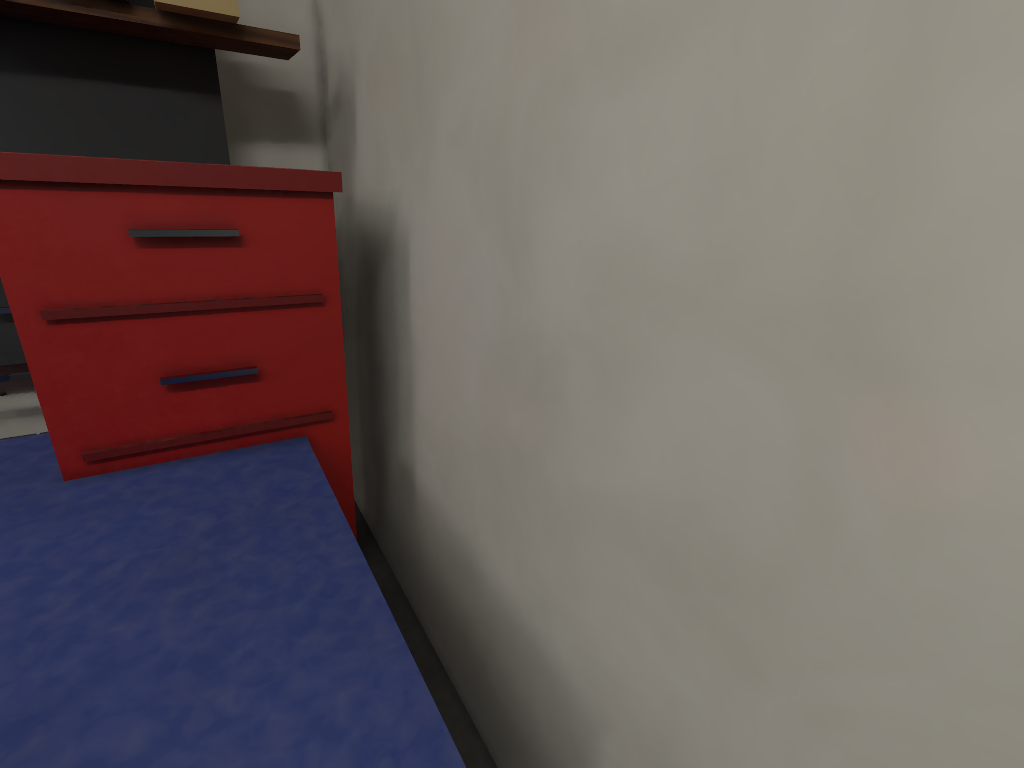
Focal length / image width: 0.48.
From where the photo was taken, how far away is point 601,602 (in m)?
0.942

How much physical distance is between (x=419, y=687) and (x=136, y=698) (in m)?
0.421

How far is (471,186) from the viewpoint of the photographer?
1.127 m

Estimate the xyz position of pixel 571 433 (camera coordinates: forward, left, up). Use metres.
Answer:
(0.944, -0.109, -0.091)

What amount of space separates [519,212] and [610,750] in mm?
1049

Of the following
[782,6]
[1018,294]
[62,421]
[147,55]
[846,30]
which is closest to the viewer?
[1018,294]

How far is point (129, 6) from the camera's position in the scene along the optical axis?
4.570 feet

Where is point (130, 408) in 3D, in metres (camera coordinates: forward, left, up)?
(1.294, 0.962, -0.062)

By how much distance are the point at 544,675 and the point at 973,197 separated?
1155 mm

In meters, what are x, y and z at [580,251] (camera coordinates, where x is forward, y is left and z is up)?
(0.846, -0.113, 0.219)

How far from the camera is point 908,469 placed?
486 millimetres

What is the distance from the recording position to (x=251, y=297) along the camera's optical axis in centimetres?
135.0

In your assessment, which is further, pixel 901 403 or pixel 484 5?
pixel 484 5

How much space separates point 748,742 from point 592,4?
1058mm

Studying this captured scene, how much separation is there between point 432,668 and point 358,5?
217.1cm

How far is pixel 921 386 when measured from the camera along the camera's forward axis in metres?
0.468

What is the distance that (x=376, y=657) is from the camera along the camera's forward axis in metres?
0.861

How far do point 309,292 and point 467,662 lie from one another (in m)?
1.210

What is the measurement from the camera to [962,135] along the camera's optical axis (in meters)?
0.418

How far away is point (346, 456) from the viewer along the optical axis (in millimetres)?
1653

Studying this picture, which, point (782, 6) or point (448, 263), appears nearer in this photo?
point (782, 6)

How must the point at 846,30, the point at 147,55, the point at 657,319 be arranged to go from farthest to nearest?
1. the point at 147,55
2. the point at 657,319
3. the point at 846,30
